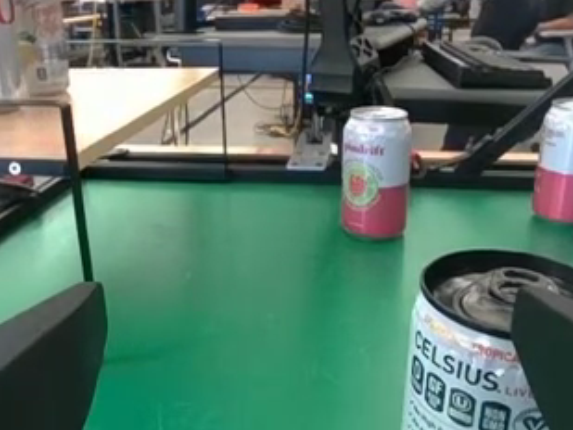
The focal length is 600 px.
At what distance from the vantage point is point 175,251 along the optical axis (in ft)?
1.865

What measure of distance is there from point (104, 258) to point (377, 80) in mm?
390

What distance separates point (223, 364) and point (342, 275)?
15.5 cm

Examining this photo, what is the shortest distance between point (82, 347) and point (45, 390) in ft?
0.041

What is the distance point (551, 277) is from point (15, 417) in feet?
0.493

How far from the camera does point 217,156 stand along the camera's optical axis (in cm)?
79.4

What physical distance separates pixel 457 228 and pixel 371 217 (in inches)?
3.73

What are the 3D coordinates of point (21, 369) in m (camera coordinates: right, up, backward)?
(-0.033, -0.019, -0.074)

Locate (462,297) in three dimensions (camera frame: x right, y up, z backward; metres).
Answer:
(0.049, -0.023, -0.172)

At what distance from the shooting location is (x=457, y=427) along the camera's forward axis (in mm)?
169

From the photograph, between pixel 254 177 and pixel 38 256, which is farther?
pixel 254 177

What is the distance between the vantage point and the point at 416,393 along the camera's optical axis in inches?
7.11

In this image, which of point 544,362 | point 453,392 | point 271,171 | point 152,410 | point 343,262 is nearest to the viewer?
point 544,362

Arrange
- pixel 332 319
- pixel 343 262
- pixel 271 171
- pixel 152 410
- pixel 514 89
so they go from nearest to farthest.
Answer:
1. pixel 152 410
2. pixel 332 319
3. pixel 343 262
4. pixel 271 171
5. pixel 514 89

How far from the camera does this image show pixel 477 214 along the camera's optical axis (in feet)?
2.121

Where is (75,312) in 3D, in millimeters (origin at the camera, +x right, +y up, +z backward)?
(-32, -15, -90)

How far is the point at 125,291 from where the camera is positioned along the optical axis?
19.53 inches

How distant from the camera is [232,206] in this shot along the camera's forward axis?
0.677m

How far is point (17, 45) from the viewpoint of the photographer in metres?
0.483

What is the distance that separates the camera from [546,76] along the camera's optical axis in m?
0.958

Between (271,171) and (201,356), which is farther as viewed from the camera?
(271,171)

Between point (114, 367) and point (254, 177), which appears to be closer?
point (114, 367)

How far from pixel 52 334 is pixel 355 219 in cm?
51.6
